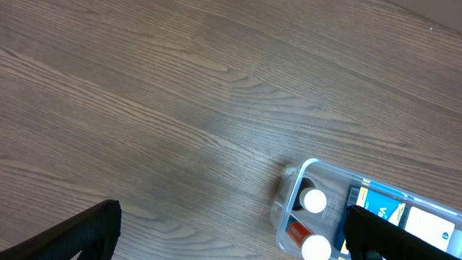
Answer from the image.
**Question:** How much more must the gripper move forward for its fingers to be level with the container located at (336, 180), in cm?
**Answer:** 26.7 centimetres more.

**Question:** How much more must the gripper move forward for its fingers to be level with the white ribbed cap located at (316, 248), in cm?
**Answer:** 11.1 centimetres more.

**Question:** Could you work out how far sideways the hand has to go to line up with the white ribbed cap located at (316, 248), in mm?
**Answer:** 98 millimetres to the right, roughly.

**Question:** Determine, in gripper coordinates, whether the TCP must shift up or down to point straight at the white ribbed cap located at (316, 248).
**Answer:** Go down.

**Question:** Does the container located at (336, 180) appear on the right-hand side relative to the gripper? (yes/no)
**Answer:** yes

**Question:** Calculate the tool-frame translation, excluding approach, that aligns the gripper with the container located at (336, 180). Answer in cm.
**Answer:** The gripper should go 18.7 centimetres to the right and 19.4 centimetres down.

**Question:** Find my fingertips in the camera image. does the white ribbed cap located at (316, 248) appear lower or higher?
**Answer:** The white ribbed cap located at (316, 248) is lower in the camera image.

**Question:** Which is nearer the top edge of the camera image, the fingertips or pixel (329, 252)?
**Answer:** The fingertips are closer to the top edge than pixel (329, 252).

